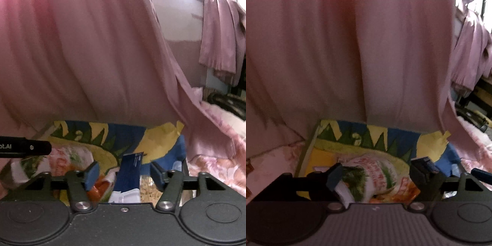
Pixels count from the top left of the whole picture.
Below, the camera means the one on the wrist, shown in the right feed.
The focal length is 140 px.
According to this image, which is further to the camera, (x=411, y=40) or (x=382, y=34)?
(x=411, y=40)

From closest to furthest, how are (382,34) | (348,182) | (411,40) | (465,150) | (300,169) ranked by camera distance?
1. (348,182)
2. (300,169)
3. (382,34)
4. (411,40)
5. (465,150)

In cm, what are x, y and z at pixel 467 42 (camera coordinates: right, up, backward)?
(49.7, 43.0, -50.6)

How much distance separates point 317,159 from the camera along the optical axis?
0.857 feet

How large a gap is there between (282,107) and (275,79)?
0.072m

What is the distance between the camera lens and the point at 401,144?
358 mm

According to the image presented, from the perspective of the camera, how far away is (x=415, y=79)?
0.368 m

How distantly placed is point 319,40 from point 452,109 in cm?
41.4

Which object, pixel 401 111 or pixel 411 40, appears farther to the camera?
pixel 401 111

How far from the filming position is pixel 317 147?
289 mm

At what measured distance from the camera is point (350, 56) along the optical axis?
0.313 metres

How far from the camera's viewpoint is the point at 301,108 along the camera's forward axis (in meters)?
0.312

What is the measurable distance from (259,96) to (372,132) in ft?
0.999

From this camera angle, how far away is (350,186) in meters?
0.179

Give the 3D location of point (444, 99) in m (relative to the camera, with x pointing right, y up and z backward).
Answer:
(0.224, 0.072, -0.373)

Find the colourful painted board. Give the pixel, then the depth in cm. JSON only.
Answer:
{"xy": [345, 149], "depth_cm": 30.5}

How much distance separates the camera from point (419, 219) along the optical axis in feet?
0.151

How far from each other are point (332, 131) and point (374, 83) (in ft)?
0.508
